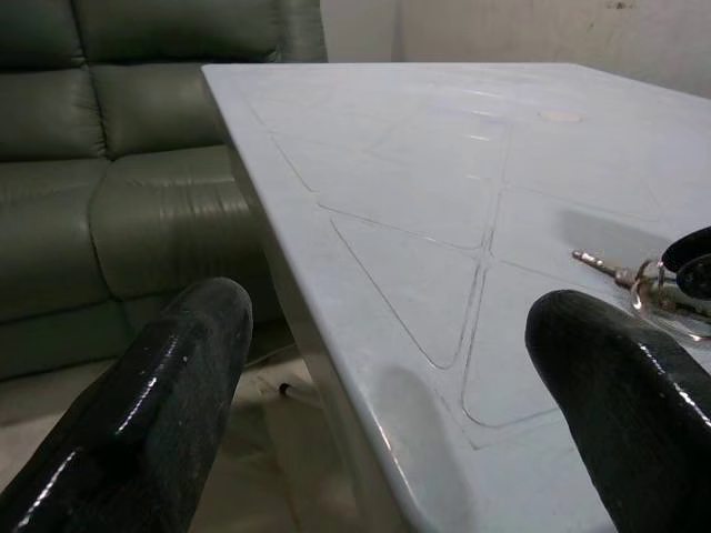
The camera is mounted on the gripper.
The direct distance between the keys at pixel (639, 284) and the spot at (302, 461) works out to eight hundred thirty-five millimetres.
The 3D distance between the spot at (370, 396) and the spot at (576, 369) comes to eighty-six millimetres.
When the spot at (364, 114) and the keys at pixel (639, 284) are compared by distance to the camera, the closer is the keys at pixel (639, 284).
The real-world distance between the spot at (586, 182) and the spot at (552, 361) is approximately three hundred four millimetres.
